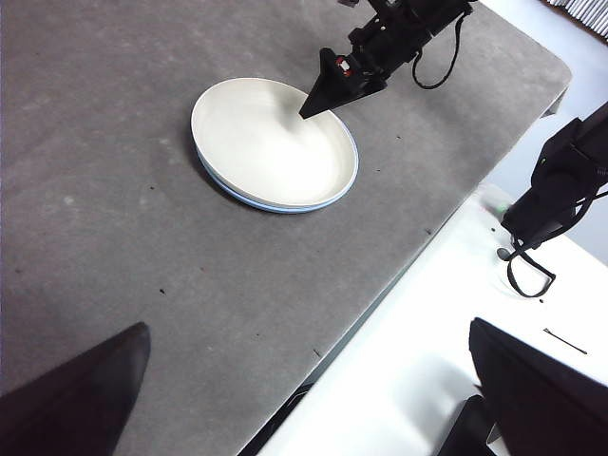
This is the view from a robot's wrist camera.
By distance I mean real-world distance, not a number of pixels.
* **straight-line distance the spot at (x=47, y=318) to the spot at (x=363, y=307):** 296 mm.
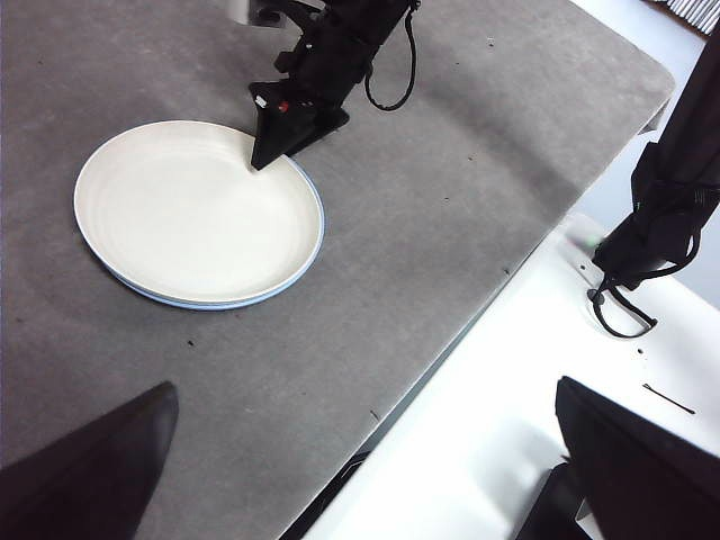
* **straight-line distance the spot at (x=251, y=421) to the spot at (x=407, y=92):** 461 mm.
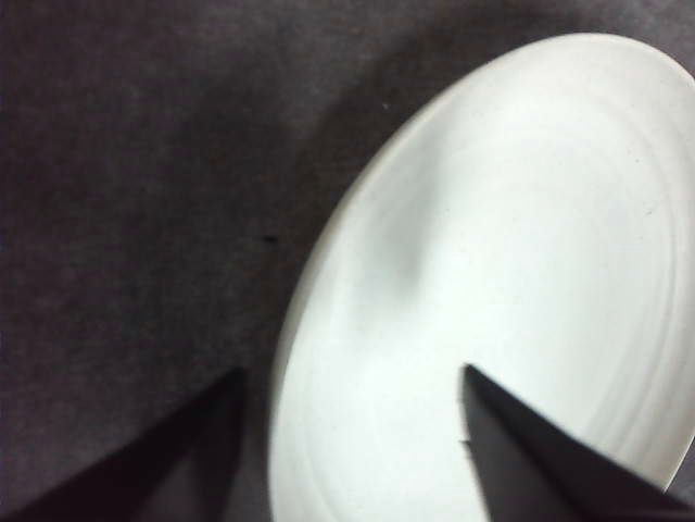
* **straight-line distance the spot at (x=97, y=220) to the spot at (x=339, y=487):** 102 mm.
